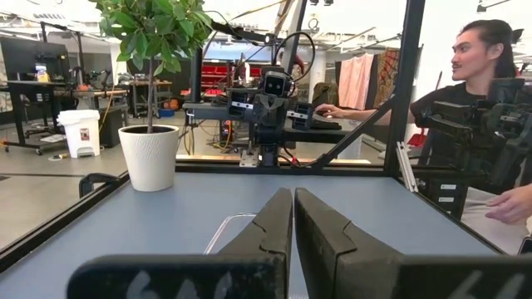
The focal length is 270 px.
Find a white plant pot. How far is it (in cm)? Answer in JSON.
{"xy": [148, 149], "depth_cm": 57.8}
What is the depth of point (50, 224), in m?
0.434
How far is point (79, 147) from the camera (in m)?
3.487
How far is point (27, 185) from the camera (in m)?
2.627
